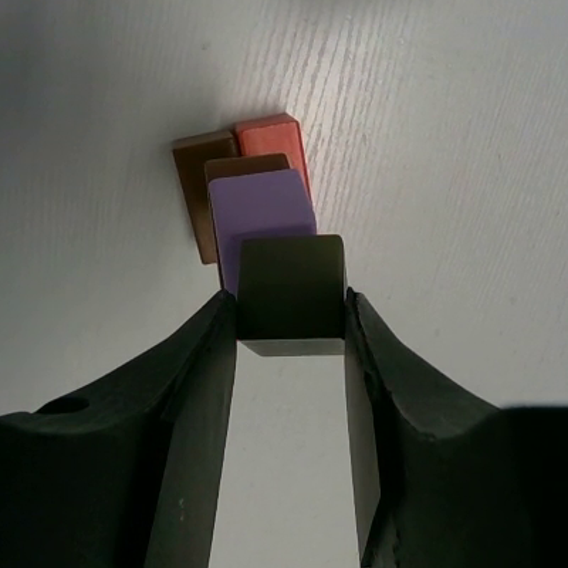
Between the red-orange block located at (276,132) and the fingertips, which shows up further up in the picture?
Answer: the red-orange block located at (276,132)
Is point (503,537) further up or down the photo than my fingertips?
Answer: down
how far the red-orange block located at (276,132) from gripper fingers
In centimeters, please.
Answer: 13.4
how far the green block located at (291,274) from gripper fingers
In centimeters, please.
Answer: 0.7
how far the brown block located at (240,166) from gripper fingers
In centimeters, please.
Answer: 6.7
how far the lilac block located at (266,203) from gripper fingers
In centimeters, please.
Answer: 3.8
